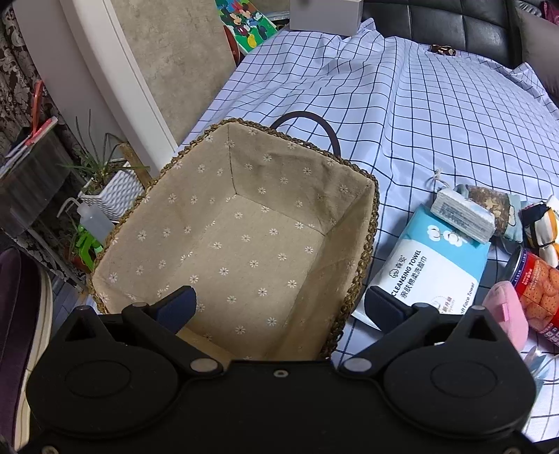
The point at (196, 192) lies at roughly 25.4 centimeters from the camera.
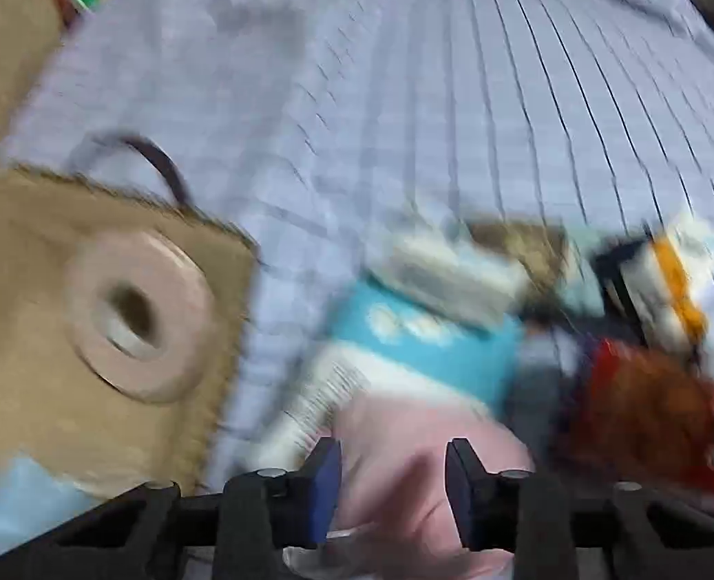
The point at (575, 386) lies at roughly 23.7 centimeters from the camera.
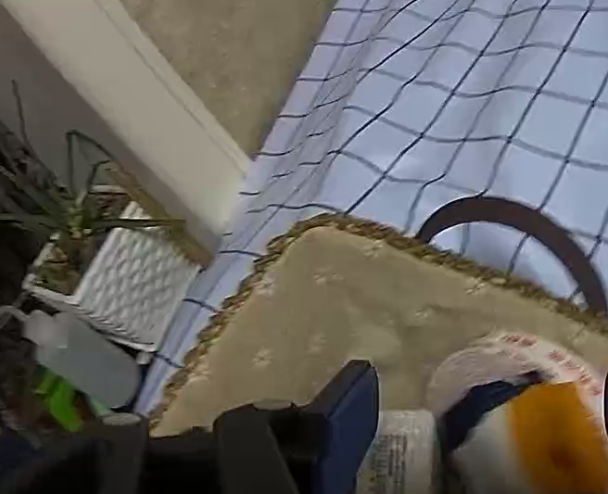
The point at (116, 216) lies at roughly 65.4 centimeters from the camera.
